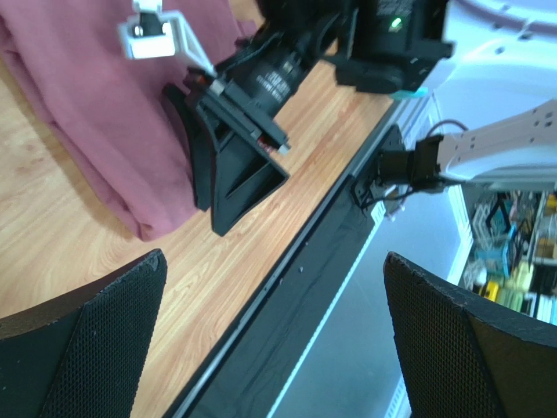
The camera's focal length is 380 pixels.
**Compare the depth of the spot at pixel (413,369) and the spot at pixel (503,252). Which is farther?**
spot at pixel (503,252)

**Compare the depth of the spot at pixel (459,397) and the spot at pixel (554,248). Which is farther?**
spot at pixel (554,248)

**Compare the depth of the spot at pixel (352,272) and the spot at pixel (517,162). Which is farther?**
spot at pixel (352,272)

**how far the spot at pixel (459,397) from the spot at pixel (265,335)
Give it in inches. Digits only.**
16.9

